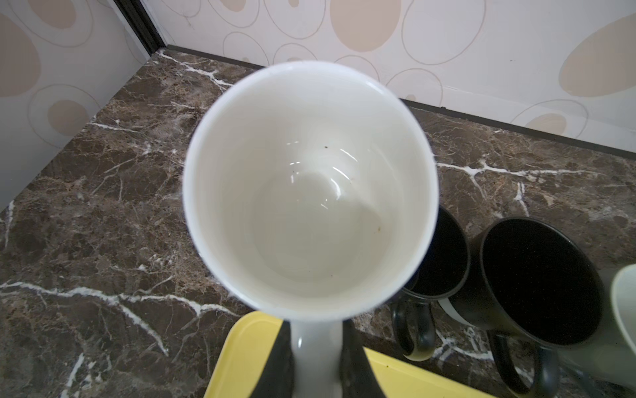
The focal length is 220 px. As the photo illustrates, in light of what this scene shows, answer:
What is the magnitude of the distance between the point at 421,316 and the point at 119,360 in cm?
30.3

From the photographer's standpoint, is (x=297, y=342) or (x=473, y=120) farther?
(x=473, y=120)

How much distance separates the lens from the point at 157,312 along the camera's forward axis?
24.9cm

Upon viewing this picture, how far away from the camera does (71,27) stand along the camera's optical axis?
36.7 cm

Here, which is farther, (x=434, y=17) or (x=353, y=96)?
(x=434, y=17)

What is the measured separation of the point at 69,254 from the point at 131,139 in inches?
6.79

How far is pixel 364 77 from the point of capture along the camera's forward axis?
0.080 metres

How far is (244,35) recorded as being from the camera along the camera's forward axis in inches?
16.46

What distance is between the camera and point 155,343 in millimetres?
237

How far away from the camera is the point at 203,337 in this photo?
23.9 cm

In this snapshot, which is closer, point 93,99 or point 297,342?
point 297,342

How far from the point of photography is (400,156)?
83 mm

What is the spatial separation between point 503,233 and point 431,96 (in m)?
0.285

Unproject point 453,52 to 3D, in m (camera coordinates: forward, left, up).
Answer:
(0.337, -0.207, 0.204)

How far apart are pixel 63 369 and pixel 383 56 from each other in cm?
55.6

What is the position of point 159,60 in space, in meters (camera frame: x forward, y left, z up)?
(0.435, 0.310, 0.250)

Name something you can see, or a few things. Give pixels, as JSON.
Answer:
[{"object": "white mug", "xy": [310, 206]}]

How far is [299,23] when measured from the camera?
372 mm
